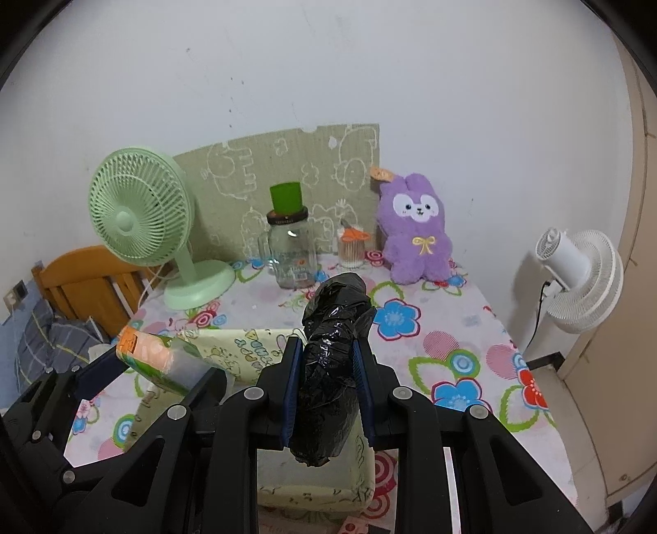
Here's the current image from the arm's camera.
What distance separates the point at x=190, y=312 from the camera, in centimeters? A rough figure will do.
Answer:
43 cm
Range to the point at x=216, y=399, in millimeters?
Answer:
110 mm
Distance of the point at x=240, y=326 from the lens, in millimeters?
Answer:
392 mm
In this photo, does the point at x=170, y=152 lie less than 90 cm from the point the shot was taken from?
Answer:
yes
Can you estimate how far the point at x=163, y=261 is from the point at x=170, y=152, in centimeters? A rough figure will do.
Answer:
28 cm
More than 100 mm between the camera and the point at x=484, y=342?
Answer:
yes
